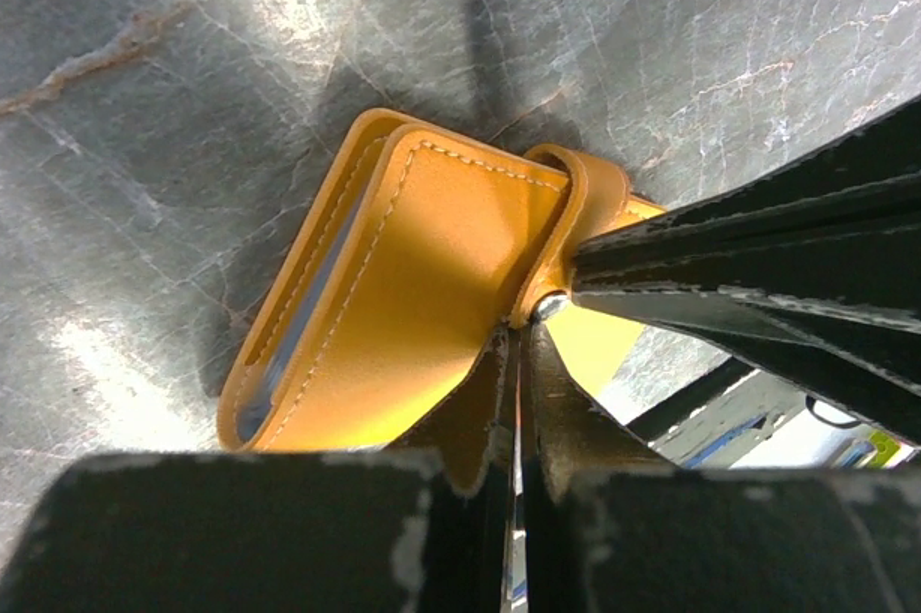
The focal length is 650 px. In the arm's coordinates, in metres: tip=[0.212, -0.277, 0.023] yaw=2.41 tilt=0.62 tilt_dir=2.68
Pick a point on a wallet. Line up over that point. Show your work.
Wallet: at (449, 222)
Going straight down, the gripper lands at: (477, 289)
Gap right in the image ≈ -0.014 m
Gap up in the image ≈ 0.038 m
Image right, in the arm's axes = (cos(yaw), sin(yaw)) = (cos(2.41), sin(2.41)) = (-0.744, 0.668)
Image up, in the arm's axes = (-sin(yaw), cos(yaw)) = (-0.668, -0.744)
Move = gap right × image right + gap up × image up = -0.014 × (-0.744, 0.668) + 0.038 × (-0.668, -0.744) = (-0.015, -0.038) m
Target = tip + move = (0.212, -0.277) + (-0.015, -0.038) = (0.197, -0.315) m
Length of the move = √((-0.015)² + (-0.038)²) = 0.041 m
Lined up to begin with (within 0.02 m)? 0.041 ≥ 0.02, so no
